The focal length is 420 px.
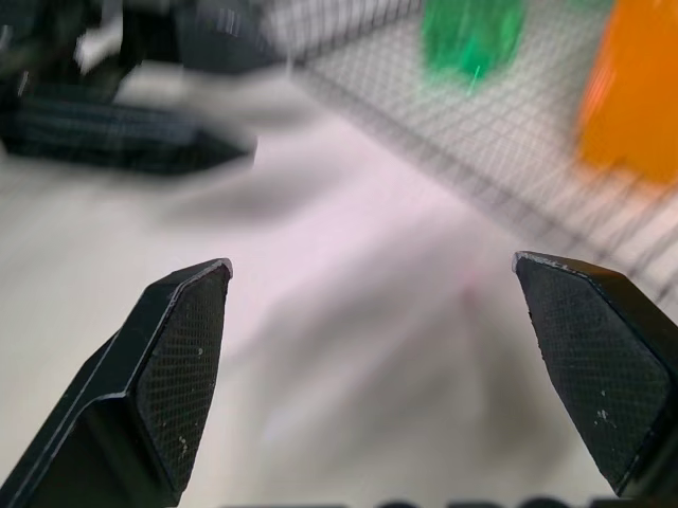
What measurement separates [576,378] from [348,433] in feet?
0.273

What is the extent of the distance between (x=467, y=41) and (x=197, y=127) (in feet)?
0.618

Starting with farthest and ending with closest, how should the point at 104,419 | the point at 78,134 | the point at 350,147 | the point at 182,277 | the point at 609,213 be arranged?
the point at 350,147, the point at 609,213, the point at 78,134, the point at 182,277, the point at 104,419

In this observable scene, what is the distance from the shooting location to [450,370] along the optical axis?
0.149 m

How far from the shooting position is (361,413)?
0.473 ft

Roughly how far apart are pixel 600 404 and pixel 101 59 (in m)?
0.186

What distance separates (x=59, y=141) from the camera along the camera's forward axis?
0.116 meters

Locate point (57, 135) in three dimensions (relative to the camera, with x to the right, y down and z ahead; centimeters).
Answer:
(-7.7, -3.3, 11.5)

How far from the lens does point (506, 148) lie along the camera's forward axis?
229mm

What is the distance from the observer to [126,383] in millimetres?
58

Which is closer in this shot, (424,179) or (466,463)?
(466,463)

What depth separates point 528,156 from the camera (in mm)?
223

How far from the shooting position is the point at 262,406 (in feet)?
0.489

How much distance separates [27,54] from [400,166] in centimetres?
16.8

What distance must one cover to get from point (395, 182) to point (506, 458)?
0.141 metres

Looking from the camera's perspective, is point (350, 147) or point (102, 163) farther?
point (350, 147)

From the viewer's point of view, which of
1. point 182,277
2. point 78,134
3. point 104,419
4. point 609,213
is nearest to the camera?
point 104,419

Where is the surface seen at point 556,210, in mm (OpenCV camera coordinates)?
(106, -20, 196)

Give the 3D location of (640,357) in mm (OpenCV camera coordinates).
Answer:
(46, 16, 62)

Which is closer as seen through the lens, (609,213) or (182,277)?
(182,277)

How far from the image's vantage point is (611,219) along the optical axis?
0.188 metres

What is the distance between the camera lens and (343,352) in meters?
0.160

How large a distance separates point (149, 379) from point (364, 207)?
0.161 meters
